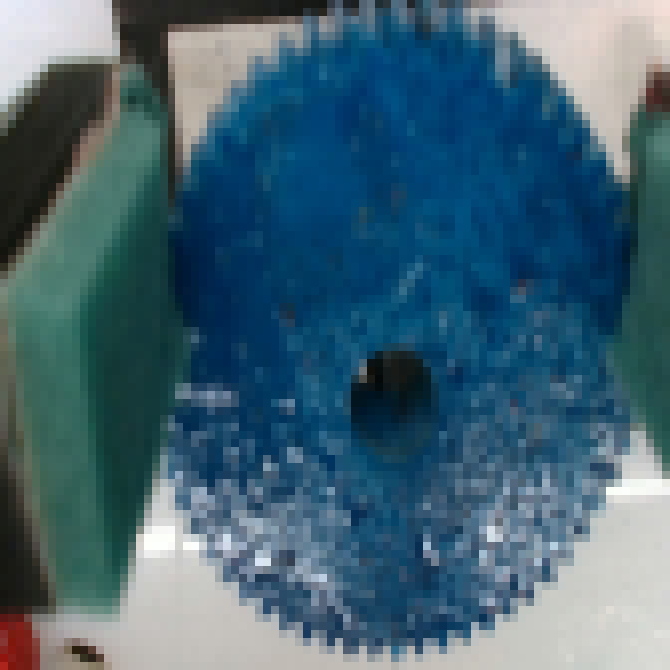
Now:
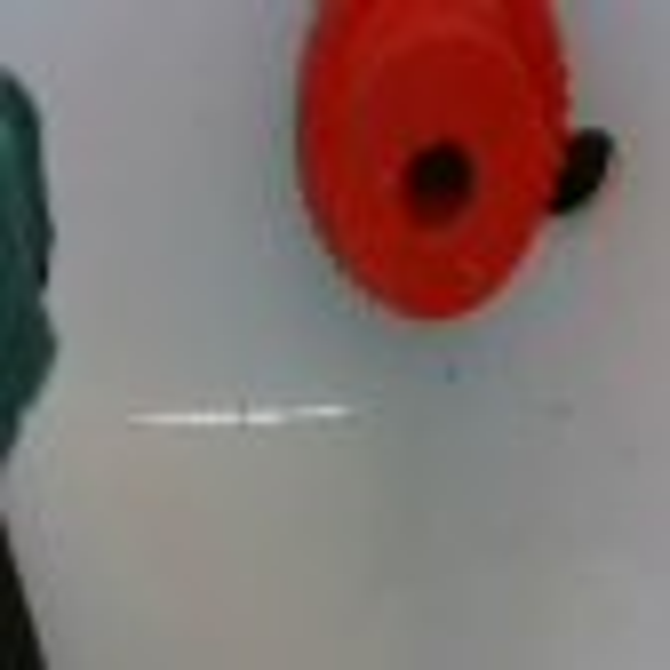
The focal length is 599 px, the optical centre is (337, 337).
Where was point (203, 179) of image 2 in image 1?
out of view
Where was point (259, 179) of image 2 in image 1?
out of view
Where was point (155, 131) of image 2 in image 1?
out of view
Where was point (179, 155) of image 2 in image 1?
out of view
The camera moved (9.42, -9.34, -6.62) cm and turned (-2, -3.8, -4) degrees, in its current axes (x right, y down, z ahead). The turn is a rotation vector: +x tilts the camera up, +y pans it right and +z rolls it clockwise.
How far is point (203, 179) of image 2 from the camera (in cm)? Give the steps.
Same point in image 1: out of view, so can't triangulate
Estimated depth ≈ 32.2 cm
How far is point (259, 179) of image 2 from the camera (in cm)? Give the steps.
Same point in image 1: out of view, so can't triangulate
Estimated depth ≈ 31.9 cm
